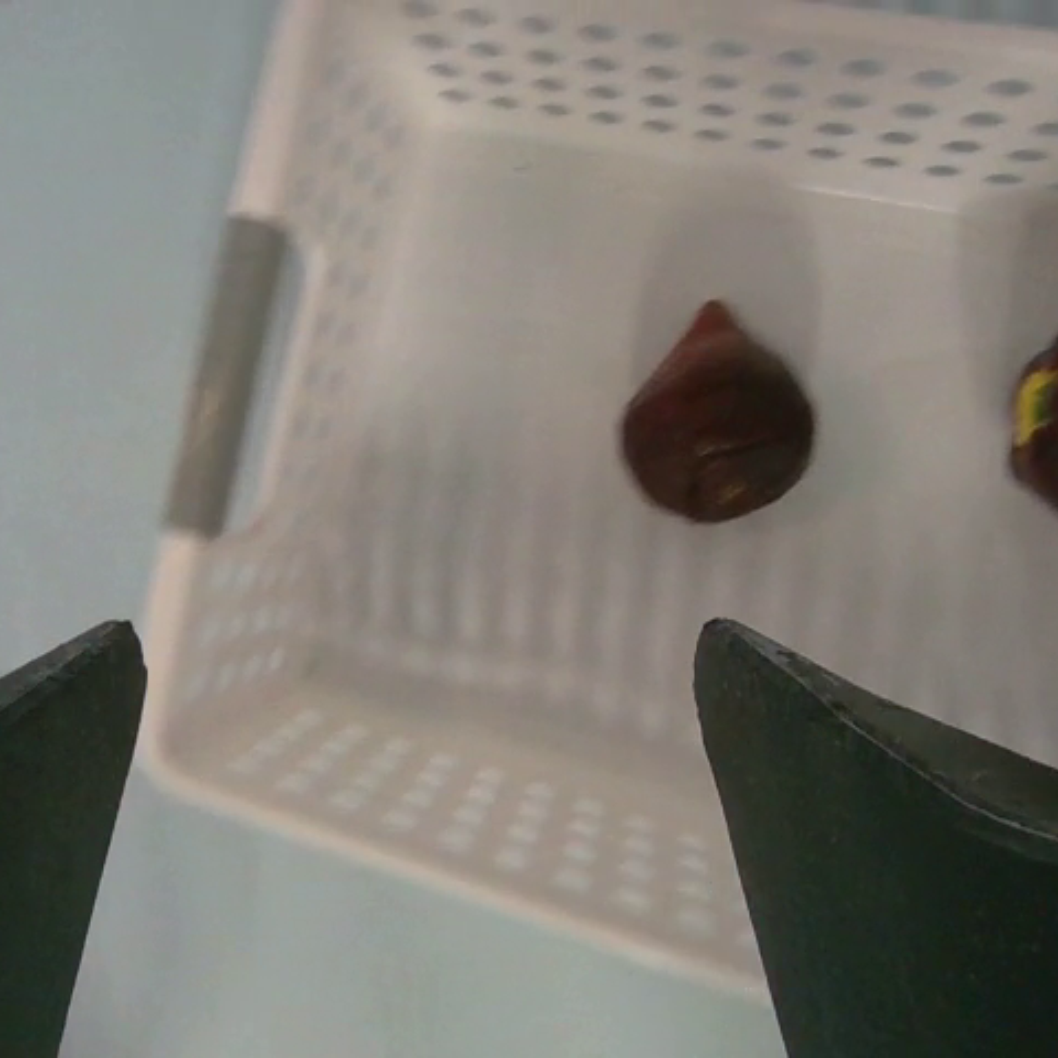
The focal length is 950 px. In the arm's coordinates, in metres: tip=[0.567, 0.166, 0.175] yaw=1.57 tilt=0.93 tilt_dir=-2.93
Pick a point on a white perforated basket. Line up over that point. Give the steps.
White perforated basket: at (845, 100)
Where the gripper would land: (548, 596)
Offset right in the image ≈ 0.078 m
Offset up in the image ≈ 0.122 m
Image right, in the arm's axes = (cos(yaw), sin(yaw)) = (cos(1.57), sin(1.57)) = (0.001, 1.000)
Image up, in the arm's axes = (-sin(yaw), cos(yaw)) = (-1.000, 0.001)
Move = offset right * image right + offset up * image up = 0.078 * (0.001, 1.000) + 0.122 * (-1.000, 0.001) = (-0.122, 0.078) m
New position = tip + move = (0.567, 0.166) + (-0.122, 0.078) = (0.445, 0.244) m
Length of the move = sqrt((-0.122)^2 + 0.078^2) = 0.145 m
Lined up before moving (within 0.02 m)? 0.145 >= 0.02, so no
